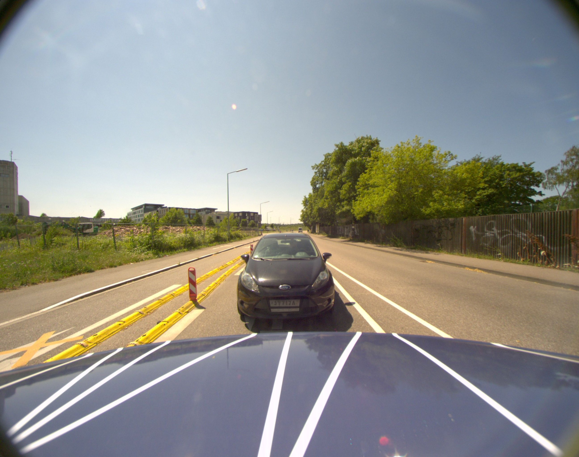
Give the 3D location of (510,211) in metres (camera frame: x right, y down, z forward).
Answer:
(47.95, -4.18, 44.42)

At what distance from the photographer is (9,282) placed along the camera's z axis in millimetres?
5642

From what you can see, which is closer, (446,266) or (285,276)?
(285,276)

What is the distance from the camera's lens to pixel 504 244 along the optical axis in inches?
354

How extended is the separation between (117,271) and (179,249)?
6.55 metres

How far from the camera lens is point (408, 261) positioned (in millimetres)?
10856

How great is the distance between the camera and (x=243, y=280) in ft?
11.2

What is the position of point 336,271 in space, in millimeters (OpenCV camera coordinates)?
(1806, 1604, 7974)

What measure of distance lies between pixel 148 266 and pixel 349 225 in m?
22.9

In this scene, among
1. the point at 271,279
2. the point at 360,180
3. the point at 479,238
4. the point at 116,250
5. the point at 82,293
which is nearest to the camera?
the point at 271,279

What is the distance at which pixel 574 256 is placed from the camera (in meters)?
6.91

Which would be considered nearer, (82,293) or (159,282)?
(82,293)

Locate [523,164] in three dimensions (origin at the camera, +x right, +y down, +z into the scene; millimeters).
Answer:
(50902, -14560, 44436)

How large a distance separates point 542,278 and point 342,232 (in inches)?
957

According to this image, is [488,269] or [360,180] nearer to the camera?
[488,269]

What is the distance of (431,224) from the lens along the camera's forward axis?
1309cm

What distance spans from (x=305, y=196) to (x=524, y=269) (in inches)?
2304

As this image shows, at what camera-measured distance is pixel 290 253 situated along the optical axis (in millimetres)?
4934

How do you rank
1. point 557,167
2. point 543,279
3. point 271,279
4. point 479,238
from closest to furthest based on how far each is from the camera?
1. point 271,279
2. point 543,279
3. point 479,238
4. point 557,167

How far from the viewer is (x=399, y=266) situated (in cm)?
930

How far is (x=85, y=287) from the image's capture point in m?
6.02

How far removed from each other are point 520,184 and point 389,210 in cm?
5918

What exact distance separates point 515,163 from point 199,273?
66211mm
